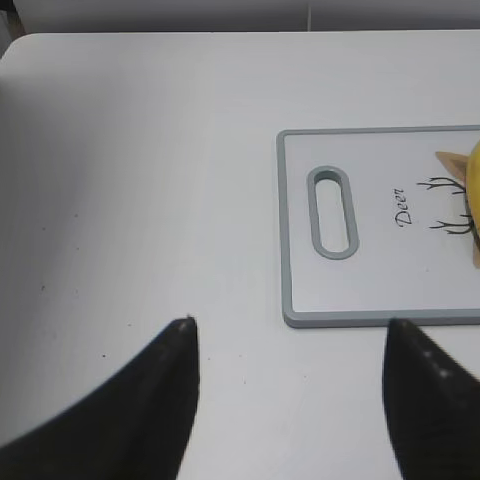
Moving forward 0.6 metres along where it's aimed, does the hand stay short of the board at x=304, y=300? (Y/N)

N

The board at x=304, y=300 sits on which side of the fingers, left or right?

right

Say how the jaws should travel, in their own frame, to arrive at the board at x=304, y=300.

right: 0.014 metres / down: 0.120 metres / forward: 0.241 metres

